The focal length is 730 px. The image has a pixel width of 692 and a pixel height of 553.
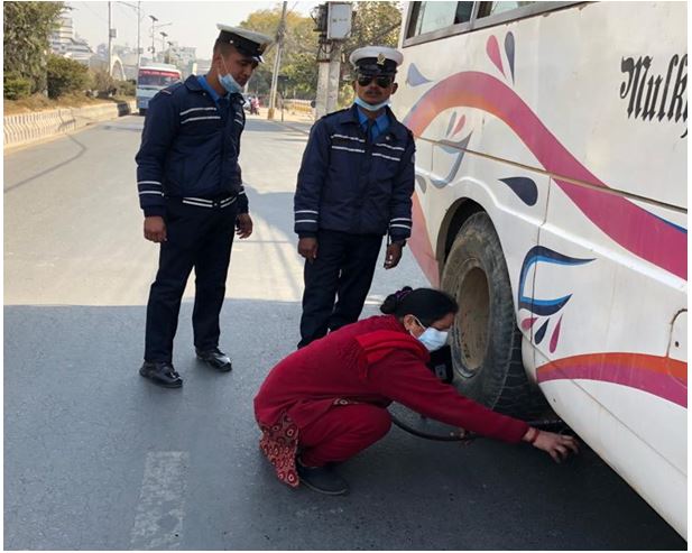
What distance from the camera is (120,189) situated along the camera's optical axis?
10.9 m

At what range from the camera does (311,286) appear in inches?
155

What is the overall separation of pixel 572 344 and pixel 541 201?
573 millimetres

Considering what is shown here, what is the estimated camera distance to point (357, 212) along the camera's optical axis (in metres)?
3.75

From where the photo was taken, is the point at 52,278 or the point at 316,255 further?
the point at 52,278

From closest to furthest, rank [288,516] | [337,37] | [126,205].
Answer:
[288,516] → [126,205] → [337,37]

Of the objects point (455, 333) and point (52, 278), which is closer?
point (455, 333)

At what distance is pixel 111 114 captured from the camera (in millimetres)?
32625

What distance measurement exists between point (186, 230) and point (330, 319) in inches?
36.9

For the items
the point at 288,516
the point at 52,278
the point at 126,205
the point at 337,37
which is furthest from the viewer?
the point at 337,37

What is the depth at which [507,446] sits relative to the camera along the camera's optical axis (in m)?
3.46

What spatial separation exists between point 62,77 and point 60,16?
3.96 meters

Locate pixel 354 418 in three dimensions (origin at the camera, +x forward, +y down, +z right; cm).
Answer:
(289, 57, 4)

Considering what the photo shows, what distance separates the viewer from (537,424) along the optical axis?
307cm

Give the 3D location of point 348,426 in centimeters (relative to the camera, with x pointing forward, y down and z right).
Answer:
(289, 60, 1)

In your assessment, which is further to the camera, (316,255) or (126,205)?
(126,205)

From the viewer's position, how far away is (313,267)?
390 centimetres

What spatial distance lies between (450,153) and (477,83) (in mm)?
467

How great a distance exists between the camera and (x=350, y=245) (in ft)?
12.7

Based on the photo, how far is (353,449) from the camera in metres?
2.96

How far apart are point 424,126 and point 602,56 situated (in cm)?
214

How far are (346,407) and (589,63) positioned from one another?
154 cm

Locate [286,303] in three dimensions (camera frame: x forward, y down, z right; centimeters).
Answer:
(556, 21, -45)
